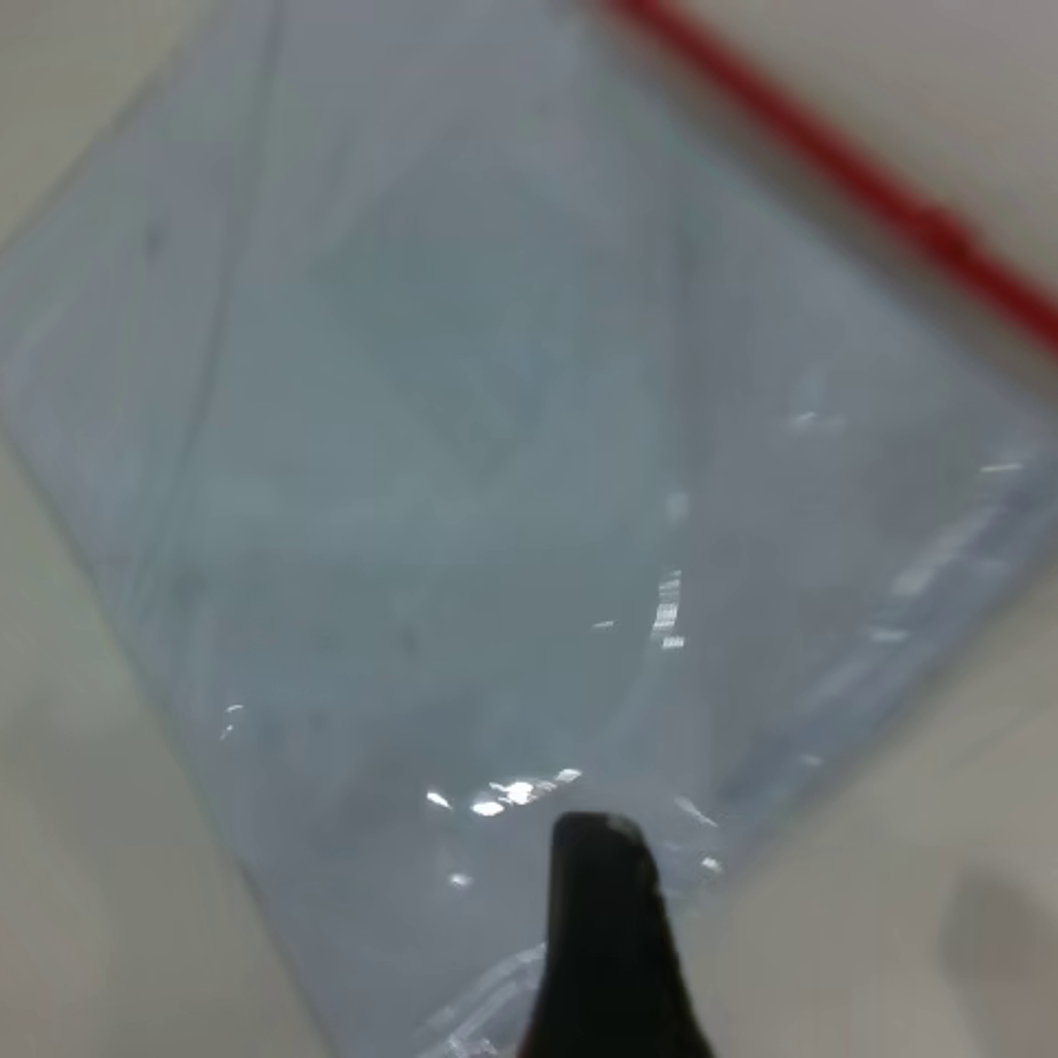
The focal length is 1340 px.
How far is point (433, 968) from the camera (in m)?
0.315
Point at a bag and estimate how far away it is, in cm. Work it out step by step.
Pixel: (508, 441)
Edges: (182, 766), (748, 157)
Apparent size = sqrt((748 - 182)**2 + (766 - 157)**2) = 831 px
Real size ~ 21.3 cm
Depth = focal length * real size / apparent size = 1340 * 21.3 / 831 = 34.3 cm
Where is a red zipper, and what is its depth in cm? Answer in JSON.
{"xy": [836, 175], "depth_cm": 30.7}
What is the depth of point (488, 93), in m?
0.364
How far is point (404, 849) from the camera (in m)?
0.326
